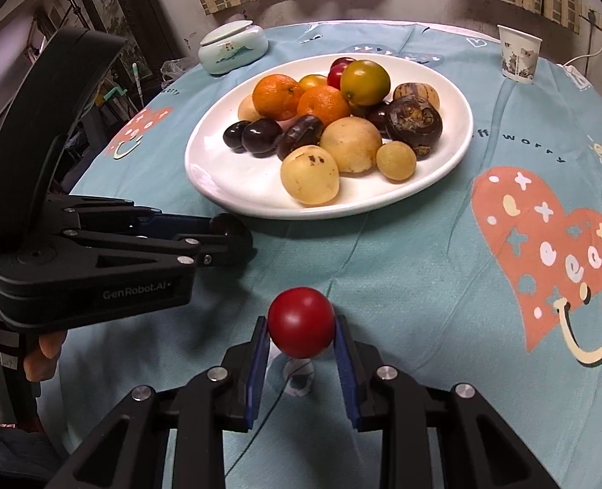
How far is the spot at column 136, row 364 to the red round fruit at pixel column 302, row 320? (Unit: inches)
Roughly 5.6 in.
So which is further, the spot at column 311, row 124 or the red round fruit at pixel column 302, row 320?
The spot at column 311, row 124.
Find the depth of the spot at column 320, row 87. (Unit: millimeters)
Roughly 185 mm.
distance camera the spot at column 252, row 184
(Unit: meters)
Roughly 0.203 m.
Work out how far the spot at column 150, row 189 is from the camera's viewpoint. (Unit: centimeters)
Roughly 25.5 cm.
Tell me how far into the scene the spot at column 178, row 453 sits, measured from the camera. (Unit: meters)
Roughly 0.040 m.
